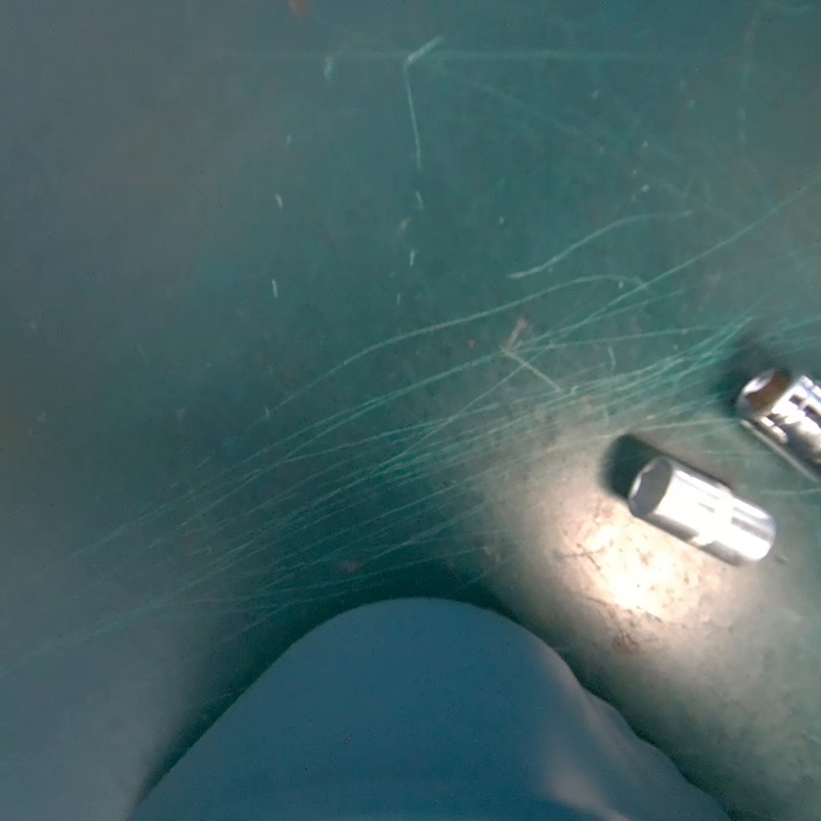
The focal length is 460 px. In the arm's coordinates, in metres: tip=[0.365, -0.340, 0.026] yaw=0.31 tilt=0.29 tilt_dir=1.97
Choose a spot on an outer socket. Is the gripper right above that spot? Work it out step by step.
Outer socket: at (681, 500)
Going straight down, the gripper lands at: (410, 654)
Offset right in the image ≈ 0.052 m
Offset up in the image ≈ 0.037 m
Image right, in the arm's axes = (cos(yaw), sin(yaw)) = (cos(0.31), sin(0.31)) = (0.952, 0.305)
Image up, in the arm's axes = (-sin(yaw), cos(yaw)) = (-0.305, 0.952)
Move = offset right × image right + offset up × image up = 0.052 × (0.952, 0.305) + 0.037 × (-0.305, 0.952) = (0.038, 0.051) m
New position = tip + move = (0.365, -0.340) + (0.038, 0.051) = (0.403, -0.289) m
Length of the move = √(0.038² + 0.051²) = 0.064 m
Lined up (within 0.02 m)? 0.064 ≥ 0.02, so no
